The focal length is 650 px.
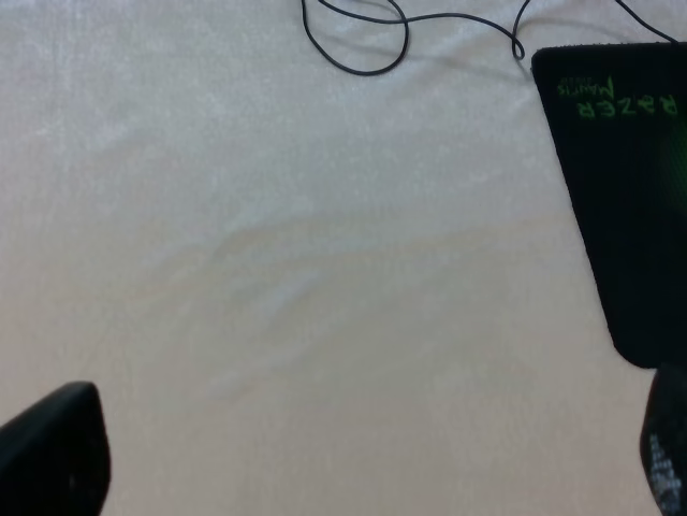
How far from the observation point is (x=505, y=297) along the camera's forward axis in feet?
1.245

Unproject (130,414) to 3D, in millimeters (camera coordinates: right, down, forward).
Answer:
(-113, 78, 337)

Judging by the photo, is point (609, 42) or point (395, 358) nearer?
point (395, 358)

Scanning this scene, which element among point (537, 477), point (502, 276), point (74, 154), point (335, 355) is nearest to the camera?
point (537, 477)

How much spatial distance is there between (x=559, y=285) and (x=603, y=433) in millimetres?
87

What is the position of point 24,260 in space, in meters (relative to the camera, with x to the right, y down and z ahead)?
(-0.187, -0.001, 0.378)

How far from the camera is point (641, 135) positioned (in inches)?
17.42

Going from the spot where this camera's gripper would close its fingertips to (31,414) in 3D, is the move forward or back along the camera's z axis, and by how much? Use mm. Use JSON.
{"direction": "back", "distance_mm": 25}

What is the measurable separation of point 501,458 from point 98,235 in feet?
0.852

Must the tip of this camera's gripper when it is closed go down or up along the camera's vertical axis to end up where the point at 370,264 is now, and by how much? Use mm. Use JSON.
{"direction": "up", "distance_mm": 28}

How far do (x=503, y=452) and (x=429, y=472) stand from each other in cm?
4.0

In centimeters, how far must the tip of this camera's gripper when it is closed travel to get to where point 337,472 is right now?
21.6

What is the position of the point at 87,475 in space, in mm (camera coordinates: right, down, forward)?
(-43, 35, 107)

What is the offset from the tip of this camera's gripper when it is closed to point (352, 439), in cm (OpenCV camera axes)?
(-0.2, 6.1, 21.1)

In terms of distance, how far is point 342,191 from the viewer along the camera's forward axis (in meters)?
0.412

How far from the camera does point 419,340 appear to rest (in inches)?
14.32

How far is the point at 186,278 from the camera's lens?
1.235 feet

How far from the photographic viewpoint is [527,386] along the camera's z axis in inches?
13.90

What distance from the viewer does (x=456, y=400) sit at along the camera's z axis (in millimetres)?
347

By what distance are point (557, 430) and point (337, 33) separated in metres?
0.314

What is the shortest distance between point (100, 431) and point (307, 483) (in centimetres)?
22.6

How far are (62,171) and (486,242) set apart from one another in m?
0.267

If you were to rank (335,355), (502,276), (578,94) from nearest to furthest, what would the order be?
(335,355), (502,276), (578,94)

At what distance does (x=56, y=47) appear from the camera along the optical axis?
0.463 metres

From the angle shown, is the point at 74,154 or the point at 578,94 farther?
the point at 578,94

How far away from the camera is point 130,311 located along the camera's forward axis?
0.365 m
